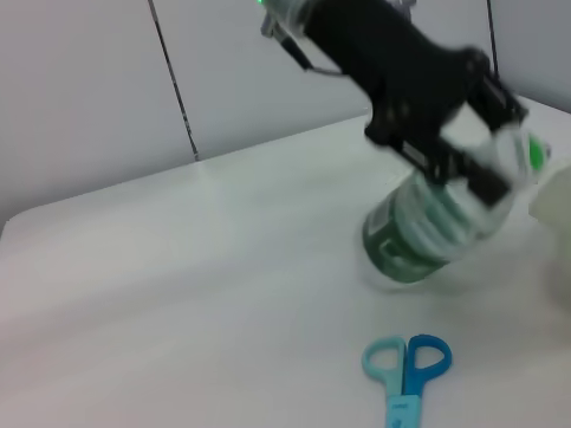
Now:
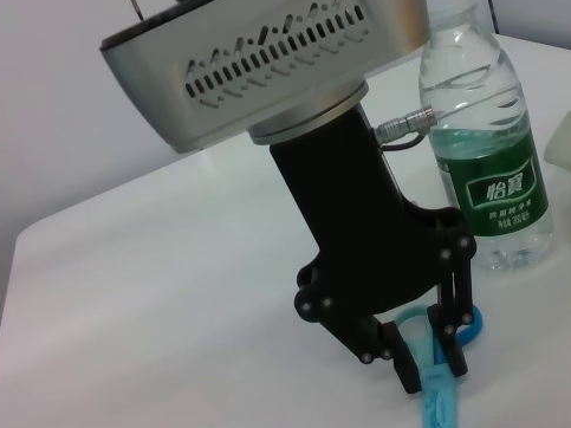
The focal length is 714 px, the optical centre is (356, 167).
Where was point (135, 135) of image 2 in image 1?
[135, 138]
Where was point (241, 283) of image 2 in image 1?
[223, 294]
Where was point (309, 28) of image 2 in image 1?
moved
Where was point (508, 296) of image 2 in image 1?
[480, 338]
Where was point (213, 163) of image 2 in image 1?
[208, 175]
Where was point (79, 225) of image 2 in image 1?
[69, 218]
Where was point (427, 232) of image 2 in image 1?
moved
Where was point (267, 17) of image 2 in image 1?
moved
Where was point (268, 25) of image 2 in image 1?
moved
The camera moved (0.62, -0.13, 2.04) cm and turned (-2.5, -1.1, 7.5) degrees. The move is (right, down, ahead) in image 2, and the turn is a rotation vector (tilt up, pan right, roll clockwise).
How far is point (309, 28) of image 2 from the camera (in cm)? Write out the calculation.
In image 1: it moved, so can't triangulate
Depth by eye ≈ 24.1 cm
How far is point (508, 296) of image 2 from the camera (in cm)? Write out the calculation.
In image 1: (480, 338)
Lens distortion: small
Without the rotation = (480, 338) rotated by (2.5, 1.1, -7.5) degrees = (512, 288)
Disparity in y = 288 − 296 = -8 px, too small to triangulate
Depth by eye ≈ 42.3 cm
